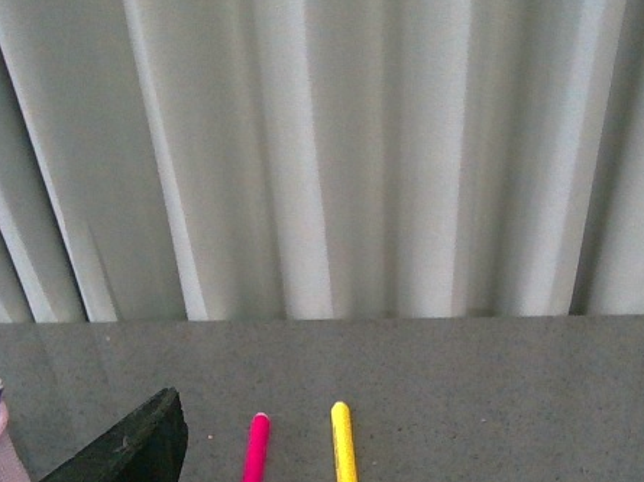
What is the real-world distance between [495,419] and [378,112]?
33.0cm

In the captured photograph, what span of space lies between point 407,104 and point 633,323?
0.35m

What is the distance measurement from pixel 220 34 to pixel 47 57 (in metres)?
0.16

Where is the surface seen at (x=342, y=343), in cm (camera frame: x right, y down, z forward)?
(2.2, 11.1, 61.8)

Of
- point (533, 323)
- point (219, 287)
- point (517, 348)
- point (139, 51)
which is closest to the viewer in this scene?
point (139, 51)

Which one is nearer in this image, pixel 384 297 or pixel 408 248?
pixel 408 248

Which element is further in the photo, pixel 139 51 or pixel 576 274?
pixel 576 274

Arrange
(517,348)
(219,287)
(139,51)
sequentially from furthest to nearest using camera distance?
(219,287) → (517,348) → (139,51)

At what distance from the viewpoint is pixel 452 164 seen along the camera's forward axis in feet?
1.86

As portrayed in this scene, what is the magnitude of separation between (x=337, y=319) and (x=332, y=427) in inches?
7.36

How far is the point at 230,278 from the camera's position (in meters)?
0.69

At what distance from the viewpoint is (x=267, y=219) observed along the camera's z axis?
2.248ft

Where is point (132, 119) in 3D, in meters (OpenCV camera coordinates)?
(-0.196, -0.126, 0.625)

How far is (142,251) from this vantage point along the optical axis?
0.70 metres

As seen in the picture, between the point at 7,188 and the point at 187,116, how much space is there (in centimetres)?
19.7

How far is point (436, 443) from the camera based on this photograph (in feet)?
1.55

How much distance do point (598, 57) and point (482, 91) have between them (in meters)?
0.10

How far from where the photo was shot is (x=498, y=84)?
1.909 ft

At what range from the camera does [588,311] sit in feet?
2.18

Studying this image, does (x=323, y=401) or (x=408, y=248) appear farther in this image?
(x=408, y=248)

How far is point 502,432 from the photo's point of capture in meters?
0.48

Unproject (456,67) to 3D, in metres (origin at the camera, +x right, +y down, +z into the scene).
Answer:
(0.123, -0.157, 0.525)

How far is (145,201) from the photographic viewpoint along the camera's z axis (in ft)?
2.21
